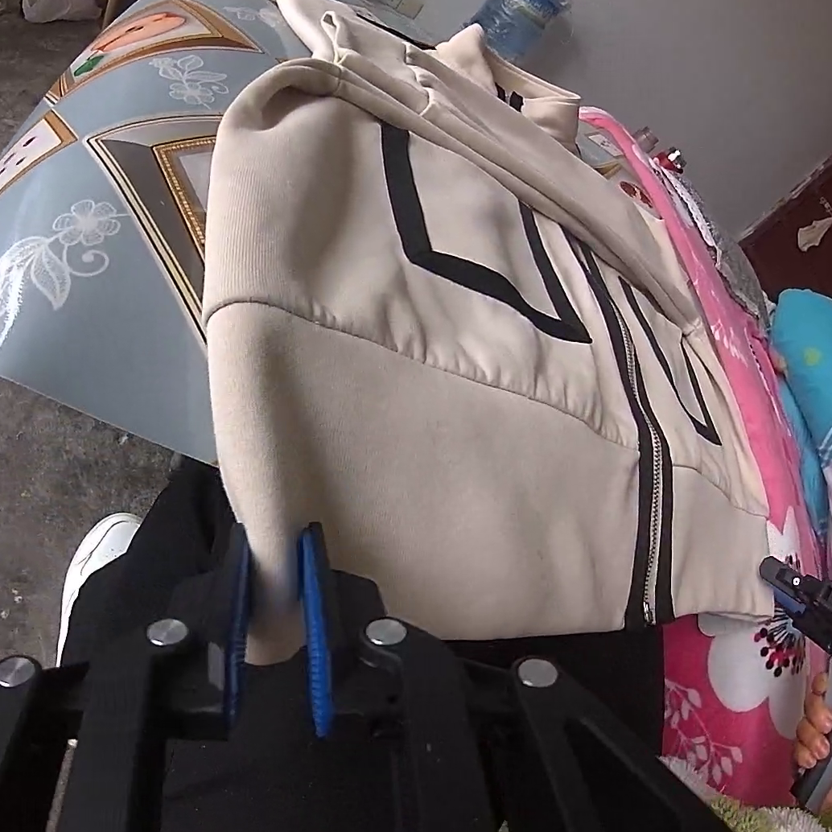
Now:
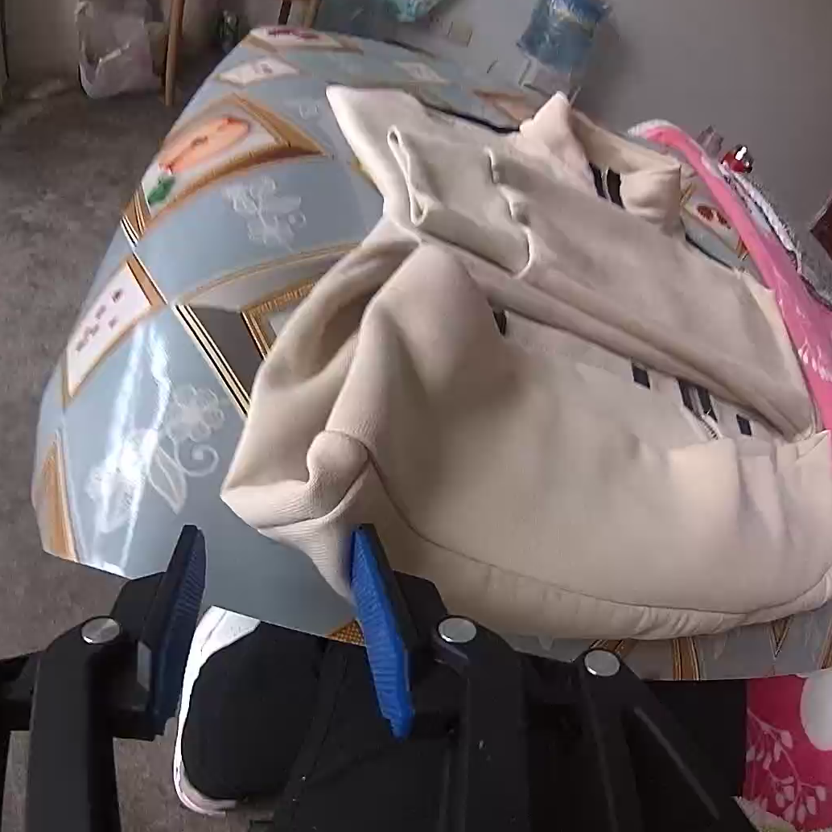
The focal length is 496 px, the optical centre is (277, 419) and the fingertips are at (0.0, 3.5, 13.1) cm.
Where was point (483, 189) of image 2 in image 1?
[396, 62]
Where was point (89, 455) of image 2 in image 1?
out of view
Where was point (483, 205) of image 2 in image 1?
[394, 69]
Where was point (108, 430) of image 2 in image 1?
out of view
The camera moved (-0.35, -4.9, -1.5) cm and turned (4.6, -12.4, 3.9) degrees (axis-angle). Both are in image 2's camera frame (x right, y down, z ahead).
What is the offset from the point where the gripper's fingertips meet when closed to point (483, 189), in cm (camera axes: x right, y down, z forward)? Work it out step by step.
Match in image 1: (396, 62)
Lens distortion: too large to triangulate
Estimated depth ≈ 24.9 cm
Right of the camera ≈ 12.0 cm
Down from the camera ≈ -13.4 cm
From the fingertips = (right, down, depth) - fingertips = (12.0, -13.4, 24.9) - (0.0, 3.5, 13.1) = (12.0, -16.9, 11.8) cm
Is that point where the fingertips would close? no
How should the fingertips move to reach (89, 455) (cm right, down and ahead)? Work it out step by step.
Match in image 1: out of view, so can't triangulate
Estimated depth ≈ 18.8 cm
Right of the camera ≈ -7.5 cm
Down from the camera ≈ 1.5 cm
From the fingertips = (right, down, depth) - fingertips = (-7.5, 1.5, 18.8) - (0.0, 3.5, 13.1) = (-7.5, -2.0, 5.7) cm
Is that point where the fingertips would close? no
